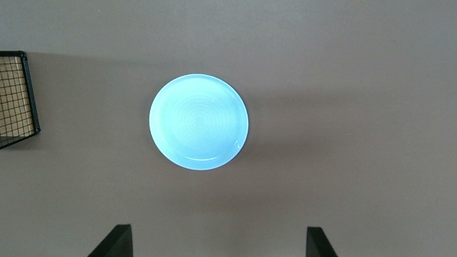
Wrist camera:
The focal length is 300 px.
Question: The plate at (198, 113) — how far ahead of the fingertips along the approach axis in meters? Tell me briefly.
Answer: 0.407 metres more.

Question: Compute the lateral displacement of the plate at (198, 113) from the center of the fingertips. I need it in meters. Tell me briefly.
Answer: 0.068 metres to the left or so.

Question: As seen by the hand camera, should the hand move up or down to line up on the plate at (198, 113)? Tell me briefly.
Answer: Nudge it up.

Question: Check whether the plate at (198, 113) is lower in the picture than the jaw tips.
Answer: No.

